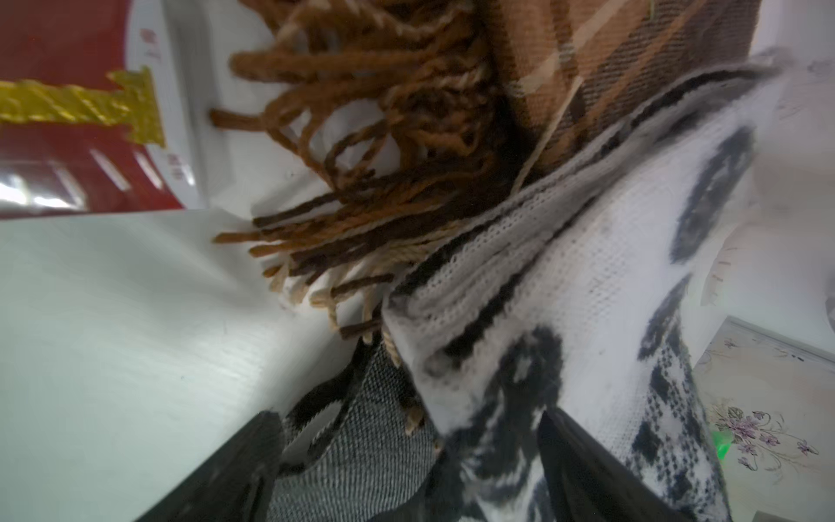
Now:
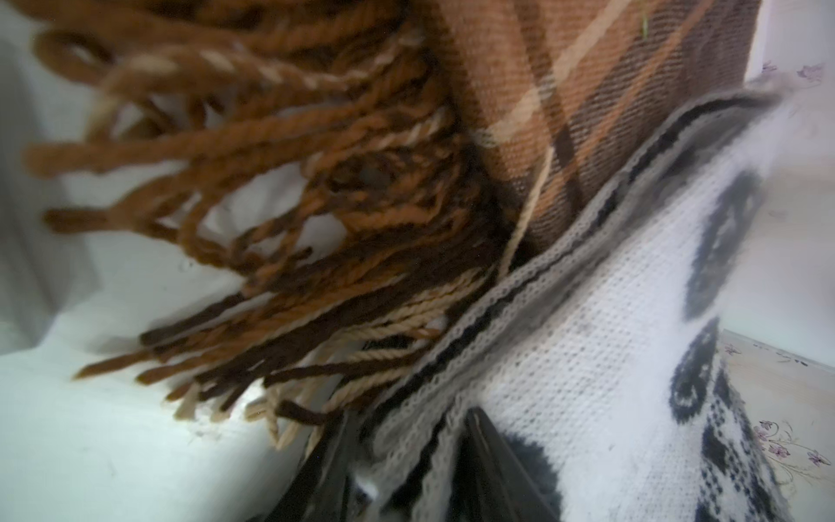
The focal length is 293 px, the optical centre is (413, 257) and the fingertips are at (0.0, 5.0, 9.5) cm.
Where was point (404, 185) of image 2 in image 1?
[454, 118]
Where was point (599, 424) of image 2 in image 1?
[598, 325]
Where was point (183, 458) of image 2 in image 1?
[271, 330]
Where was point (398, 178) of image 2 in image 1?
[450, 112]
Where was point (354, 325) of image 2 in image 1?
[401, 239]
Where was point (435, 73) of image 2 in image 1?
[481, 34]
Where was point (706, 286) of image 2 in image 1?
[694, 229]
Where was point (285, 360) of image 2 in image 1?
[351, 256]
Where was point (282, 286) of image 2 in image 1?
[355, 194]
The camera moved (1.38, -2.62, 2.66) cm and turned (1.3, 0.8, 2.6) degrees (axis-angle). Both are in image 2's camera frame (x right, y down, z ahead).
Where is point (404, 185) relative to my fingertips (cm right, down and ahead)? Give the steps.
Match in image 1: (454, 118)
Lens distortion: small, but non-square pixels can throw off triangulation
Estimated depth ≈ 8.3 cm
Right of the camera = (x − centre x) × depth ÷ focal length = (404 − 413) × 8.3 ÷ 293 = -0.3 cm
Down from the camera = (y − centre y) × depth ÷ focal length = (185 − 257) × 8.3 ÷ 293 = -2.0 cm
Offset = (right, down, depth) − fingertips = (-0.3, -2.0, 8.3) − (0.0, 5.0, 9.5) = (-0.3, -7.0, -1.2) cm
If I closed now, would that point be between the fingertips? no
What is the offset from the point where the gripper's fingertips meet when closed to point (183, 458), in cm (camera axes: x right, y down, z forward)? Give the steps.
Match in image 1: (271, 330)
Lens distortion: small
Without the rotation = (271, 330) rotated by (-1.3, -0.8, -2.6) degrees = (269, 344)
Disparity in y = 344 − 458 = -114 px
Pixels from centre = 344 − 257 = 87 px
Depth = (focal length × move down − pixels from centre × move ahead) ÷ disparity = (293 × (-2.62) − 87 × 2.66) ÷ (-114) = (-767.66 − 231.42) ÷ (-114) = -999.08 ÷ (-114) = 8.8 cm
Right of the camera ≈ -6.9 cm
Down from the camera ≈ 5.7 cm
Offset = (right, down, depth) − fingertips = (-6.9, 5.7, 8.8) − (0.0, 5.0, 9.5) = (-6.9, 0.7, -0.7) cm
If I closed now, would that point be between the fingertips? no
